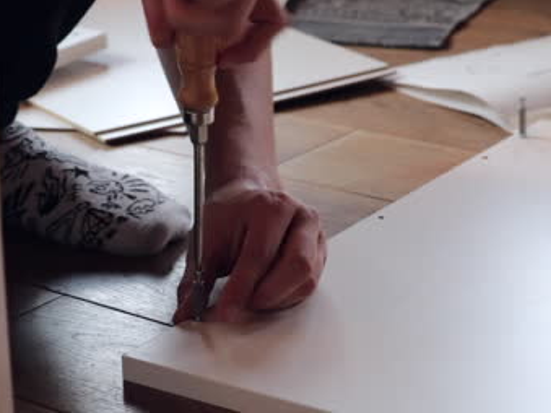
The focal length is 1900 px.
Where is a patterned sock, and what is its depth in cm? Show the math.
Location: (82, 200)
Opposite edges: (0, 166), (181, 238)
Span in pixels = √((181 − 0)² + (238 − 166)²) = 195 px
Physical span ≈ 17.3 cm
Depth = focal length × physical span / span in pixels = 1900 × 17.3 / 195 = 168.6 cm
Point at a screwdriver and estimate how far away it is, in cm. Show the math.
Location: (199, 126)
Opposite edges: (195, 38), (199, 321)
Span in pixels = √((199 − 195)² + (321 − 38)²) = 283 px
Physical span ≈ 19.4 cm
Depth = focal length × physical span / span in pixels = 1900 × 19.4 / 283 = 130.2 cm
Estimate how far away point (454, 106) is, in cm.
210.6
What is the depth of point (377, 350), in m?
1.39
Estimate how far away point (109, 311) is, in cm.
152.4
